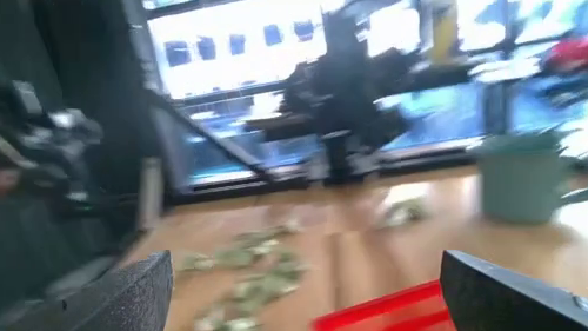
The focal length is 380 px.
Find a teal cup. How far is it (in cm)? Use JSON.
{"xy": [526, 170], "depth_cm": 46.2}
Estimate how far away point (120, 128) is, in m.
0.937
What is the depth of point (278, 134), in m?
0.718
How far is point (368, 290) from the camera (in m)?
0.412
